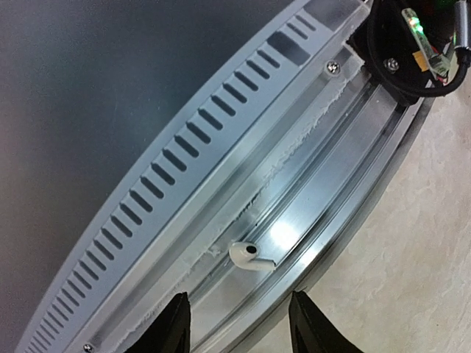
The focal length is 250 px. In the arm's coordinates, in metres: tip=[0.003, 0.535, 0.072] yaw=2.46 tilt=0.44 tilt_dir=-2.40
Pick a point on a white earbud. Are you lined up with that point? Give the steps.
White earbud: pixel (243, 253)
Going straight down, the gripper lands at: (232, 260)
Error right in the picture: about 0.006 m
Error up in the picture: about 0.005 m
Picture right, in the arm's axes = (cos(yaw), sin(yaw)) = (cos(2.46), sin(2.46)) = (-0.777, 0.630)
Picture up, in the arm's axes = (-sin(yaw), cos(yaw)) = (-0.630, -0.777)
Move = error right * picture right + error up * picture up = 0.006 * (-0.777, 0.630) + 0.005 * (-0.630, -0.777) = (-0.008, 0.000) m
New position = tip + move = (0.003, 0.535) + (-0.008, 0.000) = (-0.005, 0.535) m
Length of the move = sqrt((-0.008)^2 + 0.000^2) = 0.008 m
Lined up (within 0.02 m)? 0.008 < 0.02, so yes
